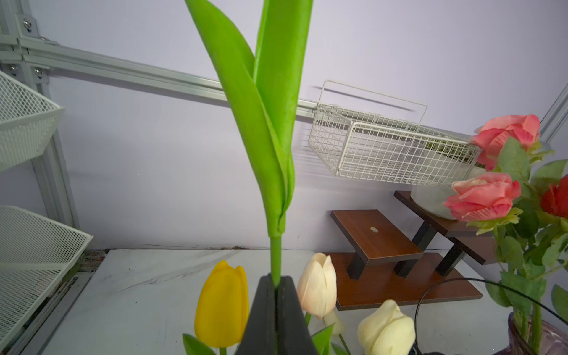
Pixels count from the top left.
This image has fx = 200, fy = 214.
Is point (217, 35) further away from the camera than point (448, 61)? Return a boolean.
False
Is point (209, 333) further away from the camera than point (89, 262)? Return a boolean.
False
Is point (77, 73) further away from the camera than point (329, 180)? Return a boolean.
False
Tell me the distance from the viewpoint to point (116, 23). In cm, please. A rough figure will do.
Approximately 33 centimeters
